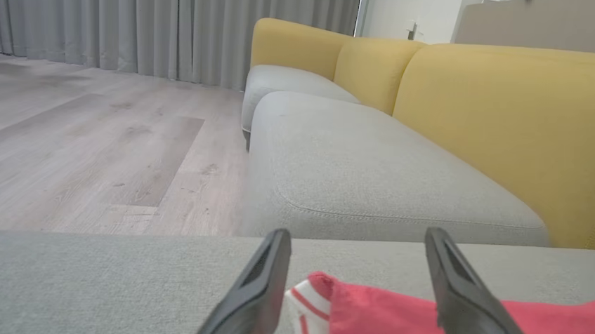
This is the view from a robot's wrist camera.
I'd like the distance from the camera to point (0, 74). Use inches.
Around 99.2 inches.
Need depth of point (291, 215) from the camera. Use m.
Maybe 0.507 metres.
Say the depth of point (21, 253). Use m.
0.280 metres from the camera.
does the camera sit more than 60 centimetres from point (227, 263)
No.
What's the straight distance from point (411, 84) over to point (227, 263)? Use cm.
Around 132.8 centimetres.
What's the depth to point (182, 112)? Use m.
Its depth is about 2.329 metres.
